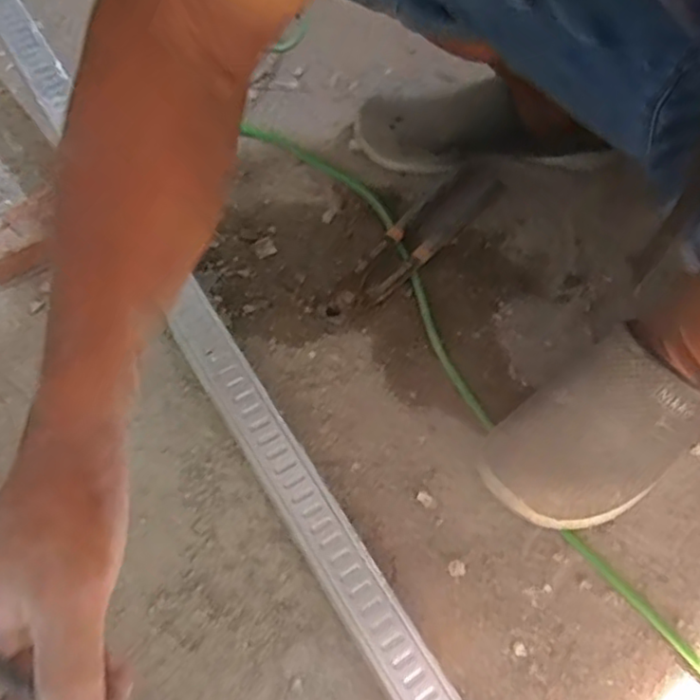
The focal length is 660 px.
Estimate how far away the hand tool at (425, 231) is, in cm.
59.9
